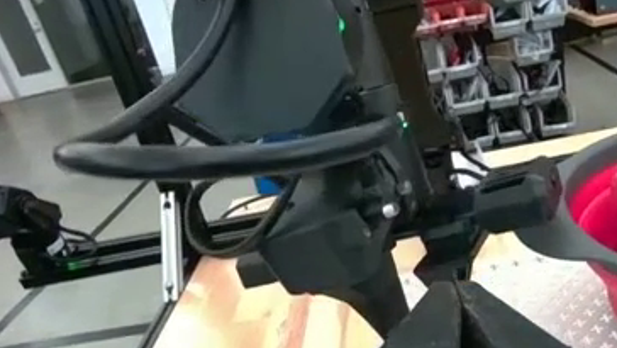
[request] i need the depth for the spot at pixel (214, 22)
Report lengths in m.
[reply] 0.196 m
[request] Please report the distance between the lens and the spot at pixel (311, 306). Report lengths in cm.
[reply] 64.2 cm
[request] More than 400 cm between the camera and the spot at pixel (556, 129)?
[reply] no
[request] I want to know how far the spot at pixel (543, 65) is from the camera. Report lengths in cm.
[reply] 223.6 cm
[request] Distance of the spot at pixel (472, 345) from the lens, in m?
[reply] 0.079 m
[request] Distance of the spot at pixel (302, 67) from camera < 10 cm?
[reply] no
